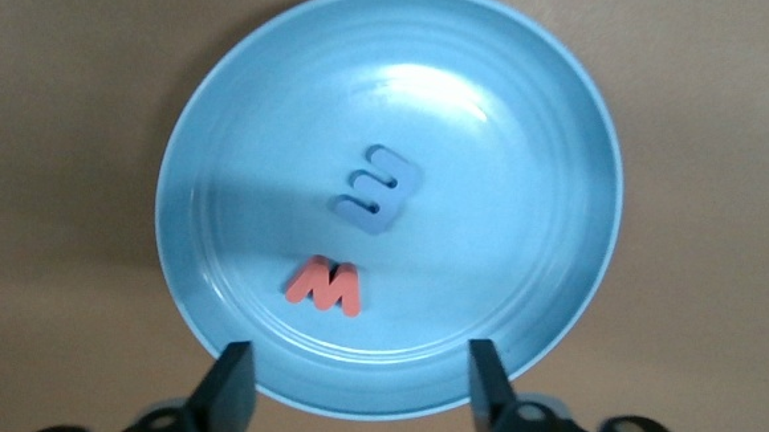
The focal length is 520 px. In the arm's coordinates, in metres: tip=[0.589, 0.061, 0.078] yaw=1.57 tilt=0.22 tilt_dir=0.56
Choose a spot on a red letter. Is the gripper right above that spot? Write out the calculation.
Red letter: at (314, 281)
Going straight down, the gripper lands at: (350, 250)
Error right in the image ≈ -0.017 m
Error up in the image ≈ -0.011 m
Image right, in the arm's axes = (cos(yaw), sin(yaw)) = (cos(1.57), sin(1.57)) = (0.001, 1.000)
Image up, in the arm's axes = (-sin(yaw), cos(yaw)) = (-1.000, 0.001)
Move = error right × image right + error up × image up = -0.017 × (0.001, 1.000) + (-0.011) × (-1.000, 0.001) = (0.011, -0.017) m
Target = tip + move = (0.589, 0.061) + (0.011, -0.017) = (0.600, 0.044) m
Distance to move = √(0.011² + (-0.017)²) = 0.02025 m
Lined up (within 0.02 m)? 0.02025 ≥ 0.02, so no
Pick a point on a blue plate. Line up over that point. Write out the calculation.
Blue plate: at (402, 135)
Going straight down, the gripper lands at: (350, 250)
Error right in the image ≈ 0.025 m
Error up in the image ≈ 0.053 m
Image right, in the arm's axes = (cos(yaw), sin(yaw)) = (cos(1.57), sin(1.57)) = (0.001, 1.000)
Image up, in the arm's axes = (-sin(yaw), cos(yaw)) = (-1.000, 0.001)
Move = error right × image right + error up × image up = 0.025 × (0.001, 1.000) + 0.053 × (-1.000, 0.001) = (-0.053, 0.025) m
Target = tip + move = (0.589, 0.061) + (-0.053, 0.025) = (0.536, 0.086) m
Distance to move = √((-0.053)² + 0.025²) = 0.059 m
Lined up before moving (within 0.02 m)? 0.059 ≥ 0.02, so no
